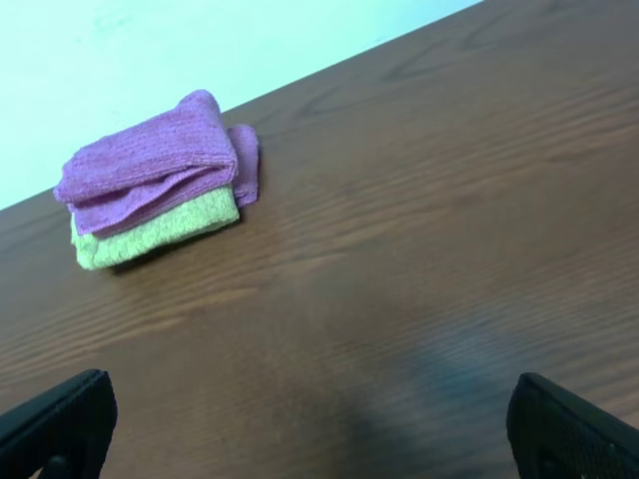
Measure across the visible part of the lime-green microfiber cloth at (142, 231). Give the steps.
Real span ≈ 14.1 cm
Edge pixels: (76, 246), (237, 210)
Span in the image = √((237 − 76)² + (246 − 210)²) = 165 px
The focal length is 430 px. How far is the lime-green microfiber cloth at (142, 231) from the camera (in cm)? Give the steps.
Depth = focal length × real span ÷ span in the image = 430 × 14.1 ÷ 165 = 36.7 cm
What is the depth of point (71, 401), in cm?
8.0
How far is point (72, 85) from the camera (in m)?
0.548
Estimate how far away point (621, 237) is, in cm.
25.8
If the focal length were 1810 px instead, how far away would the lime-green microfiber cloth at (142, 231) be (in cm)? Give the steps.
Depth = focal length × real span ÷ span in the image = 1810 × 14.1 ÷ 165 = 154.7 cm
